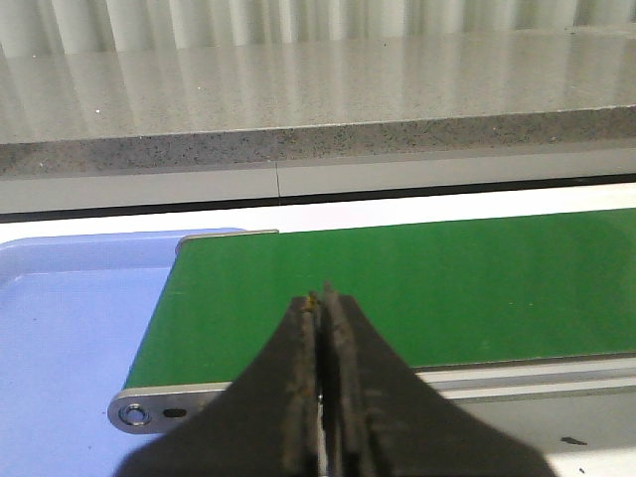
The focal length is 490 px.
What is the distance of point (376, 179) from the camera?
56.1cm

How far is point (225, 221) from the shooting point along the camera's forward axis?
534 millimetres

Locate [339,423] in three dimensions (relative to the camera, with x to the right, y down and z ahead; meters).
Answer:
(0.003, 0.033, 0.079)

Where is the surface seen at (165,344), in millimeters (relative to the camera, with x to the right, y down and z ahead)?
(-86, 72, 276)

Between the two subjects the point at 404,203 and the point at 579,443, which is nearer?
the point at 579,443

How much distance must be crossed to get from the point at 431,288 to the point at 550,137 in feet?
1.095

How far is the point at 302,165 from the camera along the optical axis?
0.546 meters

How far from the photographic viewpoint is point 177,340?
27.8cm

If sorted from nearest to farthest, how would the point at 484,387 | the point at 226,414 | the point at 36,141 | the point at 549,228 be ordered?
the point at 226,414
the point at 484,387
the point at 549,228
the point at 36,141

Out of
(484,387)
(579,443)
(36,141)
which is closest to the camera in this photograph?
(484,387)

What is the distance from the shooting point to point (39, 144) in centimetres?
51.3

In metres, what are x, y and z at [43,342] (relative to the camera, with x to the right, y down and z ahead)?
(-0.211, 0.096, 0.376)

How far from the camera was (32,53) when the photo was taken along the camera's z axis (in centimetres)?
97.0

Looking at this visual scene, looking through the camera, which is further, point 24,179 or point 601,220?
point 24,179

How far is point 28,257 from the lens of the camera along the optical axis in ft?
1.471

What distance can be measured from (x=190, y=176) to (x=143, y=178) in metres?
0.051

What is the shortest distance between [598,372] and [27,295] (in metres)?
0.435

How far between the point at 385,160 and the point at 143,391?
0.376m

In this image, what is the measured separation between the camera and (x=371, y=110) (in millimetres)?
558

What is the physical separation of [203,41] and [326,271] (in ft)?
2.599

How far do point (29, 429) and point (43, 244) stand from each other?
0.189m

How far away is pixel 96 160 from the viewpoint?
0.526 m
